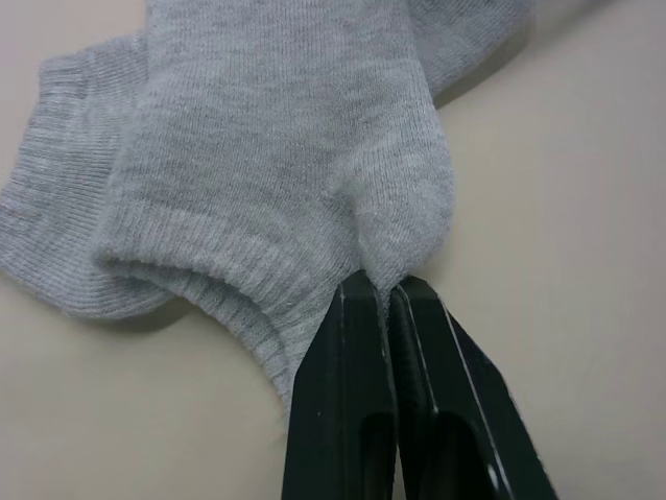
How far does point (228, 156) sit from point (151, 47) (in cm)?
4.5

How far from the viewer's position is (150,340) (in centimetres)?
9.5

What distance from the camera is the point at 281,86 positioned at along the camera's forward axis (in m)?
0.108

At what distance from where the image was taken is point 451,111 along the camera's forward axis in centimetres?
10.8

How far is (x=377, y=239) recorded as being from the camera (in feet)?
0.285

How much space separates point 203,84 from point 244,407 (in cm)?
8.0

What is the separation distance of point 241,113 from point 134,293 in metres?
0.051

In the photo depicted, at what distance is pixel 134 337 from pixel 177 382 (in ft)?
0.050

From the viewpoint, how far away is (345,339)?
66 mm

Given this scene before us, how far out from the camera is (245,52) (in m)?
0.110

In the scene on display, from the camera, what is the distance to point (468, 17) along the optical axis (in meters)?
0.118

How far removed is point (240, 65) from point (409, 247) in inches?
2.64

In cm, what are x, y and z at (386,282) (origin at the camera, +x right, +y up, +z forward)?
(1.1, -0.6, 8.3)

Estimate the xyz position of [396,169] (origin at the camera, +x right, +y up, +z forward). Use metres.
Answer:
(0.014, 0.018, 0.094)

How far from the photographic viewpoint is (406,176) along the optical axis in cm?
9.3

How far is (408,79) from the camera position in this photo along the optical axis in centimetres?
10.6

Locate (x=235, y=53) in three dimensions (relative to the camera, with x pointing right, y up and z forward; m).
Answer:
(-0.026, 0.053, 0.110)
